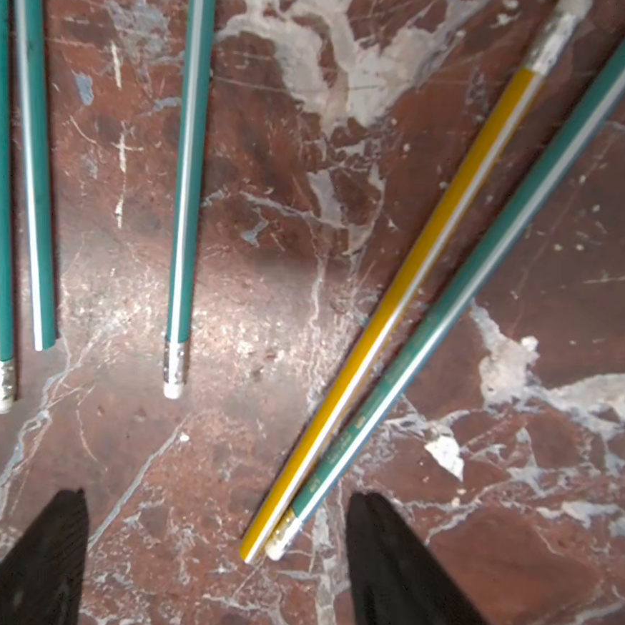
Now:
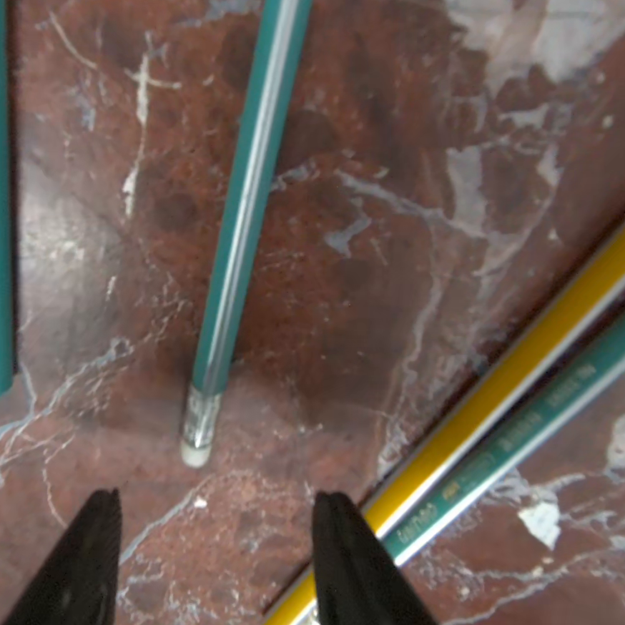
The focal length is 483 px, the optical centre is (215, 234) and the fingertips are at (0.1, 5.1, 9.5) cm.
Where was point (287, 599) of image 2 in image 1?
[255, 523]
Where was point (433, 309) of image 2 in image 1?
[321, 280]
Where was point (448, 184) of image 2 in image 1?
[312, 194]
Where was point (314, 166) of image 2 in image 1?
[226, 190]
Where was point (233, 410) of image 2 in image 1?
[198, 361]
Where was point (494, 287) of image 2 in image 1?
[360, 262]
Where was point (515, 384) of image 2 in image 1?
[381, 330]
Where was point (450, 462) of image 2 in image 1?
[350, 393]
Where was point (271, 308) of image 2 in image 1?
[213, 285]
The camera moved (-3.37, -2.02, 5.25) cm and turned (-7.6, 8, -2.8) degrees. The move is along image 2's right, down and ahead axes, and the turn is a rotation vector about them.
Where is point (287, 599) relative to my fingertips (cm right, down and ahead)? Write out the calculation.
In image 1: (255, 523)
Lens distortion: small
Without the rotation = (255, 523) rotated by (7.6, -8, 2.8) degrees = (175, 442)
Parallax in y = 442 − 599 = -157 px
Pixels from centre = 442 − 234 = 208 px
Depth = (focal length × move down − pixels from centre × move ahead) / parallax = (483 × (-2.02) − 208 × 5.25) / (-157) = (-975.66 − 1092) / (-157) = -2067.66 / (-157) = 13.2 cm
Right of the camera ≈ 2.0 cm
Down from the camera ≈ 9.3 cm
Offset = (right, down, depth) − fingertips = (2.0, 9.3, 13.2) − (0.1, 5.1, 9.5) = (1.9, 4.2, 3.7) cm
Between the fingers? no
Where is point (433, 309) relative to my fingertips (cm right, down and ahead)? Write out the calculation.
In image 1: (321, 280)
Lens distortion: small
Without the rotation = (321, 280) rotated by (7.6, -8, 2.8) degrees = (251, 219)
Parallax in x = 251 − 433 = -182 px
Pixels from centre = 251 − 215 = 36 px
Depth = (focal length × move right − pixels from centre × move ahead) / parallax = (483 × (-3.37) − 36 × 5.25) / (-182) = (-1627.71 − 189) / (-182) = -1816.71 / (-182) = 10.0 cm
Right of the camera ≈ 4.5 cm
Down from the camera ≈ 1.4 cm
Offset = (right, down, depth) − fingertips = (4.5, 1.4, 10.0) − (0.1, 5.1, 9.5) = (4.4, -3.7, 0.5) cm
Between the fingers? no
